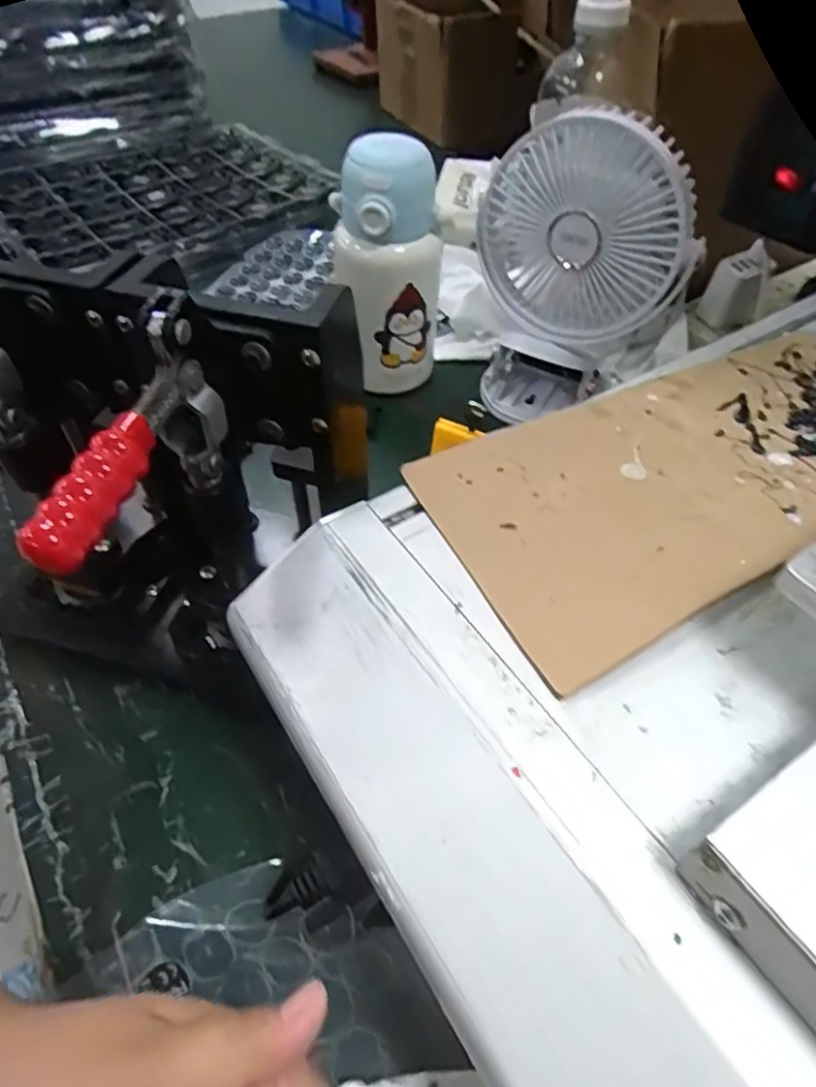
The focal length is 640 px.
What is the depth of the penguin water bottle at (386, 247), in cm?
48.7
